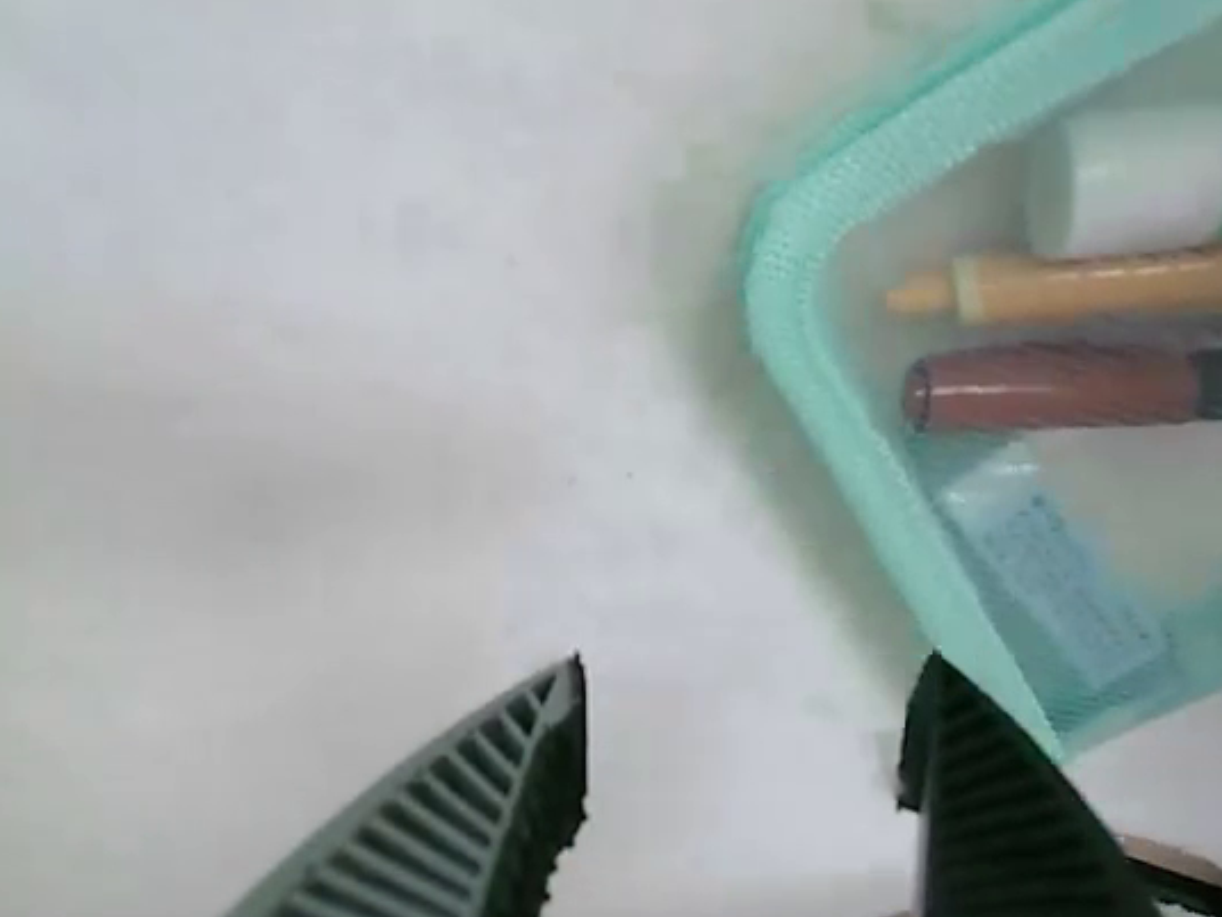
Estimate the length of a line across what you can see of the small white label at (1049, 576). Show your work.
Real span ~ 1.7 cm
Edges: (1017, 601), (1088, 547)
Span in pixels = sqrt((1088 - 1017)**2 + (601 - 547)**2) = 89 px
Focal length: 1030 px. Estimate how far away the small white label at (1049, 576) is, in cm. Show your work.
Depth = focal length * real span / span in pixels = 1030 * 1.7 / 89 = 19.7 cm
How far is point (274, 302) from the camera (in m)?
0.161
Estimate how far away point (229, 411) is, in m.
0.169
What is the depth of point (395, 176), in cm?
15.3
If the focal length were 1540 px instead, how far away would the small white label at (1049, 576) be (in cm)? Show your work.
Depth = focal length * real span / span in pixels = 1540 * 1.7 / 89 = 29.4 cm
